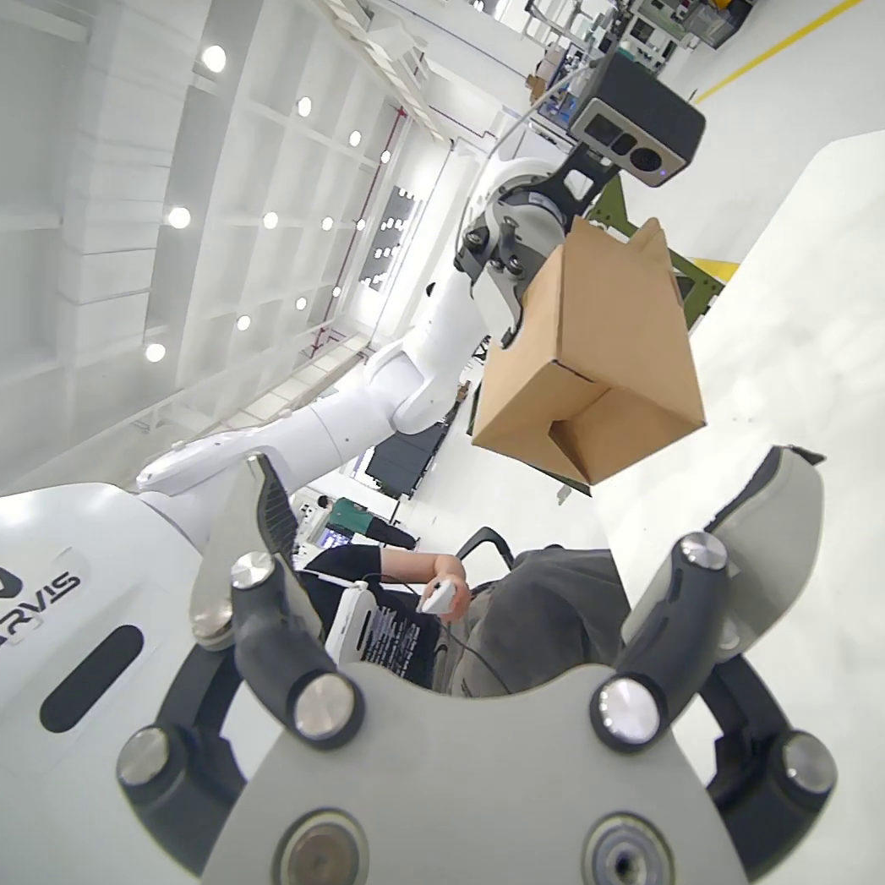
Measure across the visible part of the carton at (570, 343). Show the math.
Physical size ≈ 12.3 cm
Opposite edges: (552, 255), (600, 480)
Size in pixels = √((600 − 552)² + (480 − 255)²) = 230 px
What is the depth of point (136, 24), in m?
2.50
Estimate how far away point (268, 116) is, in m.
3.72
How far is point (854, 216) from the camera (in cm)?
38.5
